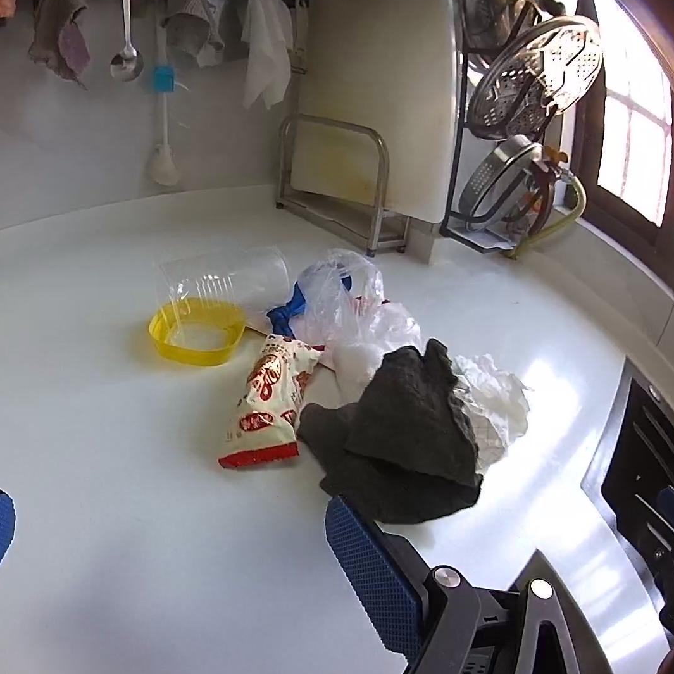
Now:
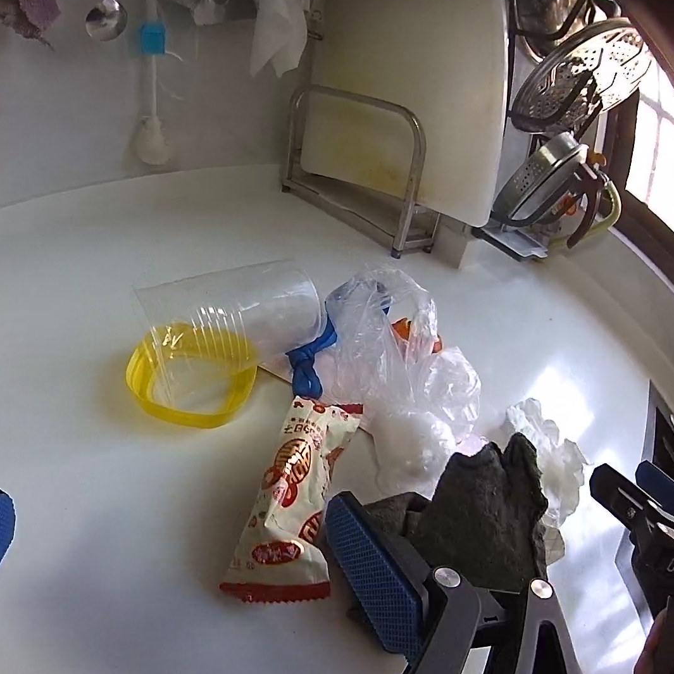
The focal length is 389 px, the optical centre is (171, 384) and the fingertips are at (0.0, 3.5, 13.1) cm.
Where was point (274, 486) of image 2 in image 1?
[254, 380]
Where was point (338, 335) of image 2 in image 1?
[307, 300]
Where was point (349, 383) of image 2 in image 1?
[315, 333]
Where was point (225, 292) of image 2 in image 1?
[220, 264]
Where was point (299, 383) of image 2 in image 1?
[276, 332]
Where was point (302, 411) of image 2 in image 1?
[274, 340]
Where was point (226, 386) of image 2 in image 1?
[223, 337]
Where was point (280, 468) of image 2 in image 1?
[258, 370]
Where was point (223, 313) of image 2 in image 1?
[217, 278]
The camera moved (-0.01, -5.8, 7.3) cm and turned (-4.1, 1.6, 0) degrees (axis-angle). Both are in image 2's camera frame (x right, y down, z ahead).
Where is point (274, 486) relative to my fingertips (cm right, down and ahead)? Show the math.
Match in image 1: (254, 380)
Lens distortion: small
Corrected for the turn = (254, 380) rotated by (4.1, -1.6, 0) degrees = (243, 352)
Disparity in y = 352 - 486 = -134 px
Pixels from centre = 352 - 384 = -32 px
Depth = (focal length * move down - pixels from centre * move ahead) / disparity = (389 * (-5.8) - (-32) * 7.3) / (-134) = (-2256.2 - (-233.6)) / (-134) = -2022.6 / (-134) = 15.1 cm
Right of the camera ≈ 4.2 cm
Down from the camera ≈ 4.2 cm
Offset = (right, down, depth) - fingertips = (4.2, 4.2, 15.1) - (0.0, 3.5, 13.1) = (4.2, 0.7, 2.0) cm
Between the fingers? no
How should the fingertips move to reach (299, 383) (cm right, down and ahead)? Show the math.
Match in image 1: (276, 332)
Lens distortion: small
Corrected for the turn = (276, 332) rotated by (4.1, -1.6, 0) degrees = (266, 304)
Disparity in y = 304 - 383 = -79 px
Pixels from centre = 304 - 384 = -80 px
Depth = (focal length * move down - pixels from centre * move ahead) / disparity = (389 * (-5.8) - (-80) * 7.3) / (-79) = (-2256.2 - (-584)) / (-79) = -1672.2 / (-79) = 21.2 cm
Right of the camera ≈ 7.3 cm
Down from the camera ≈ 0.0 cm
Offset = (right, down, depth) - fingertips = (7.3, 0.0, 21.2) - (0.0, 3.5, 13.1) = (7.3, -3.5, 8.1) cm
Between the fingers? no
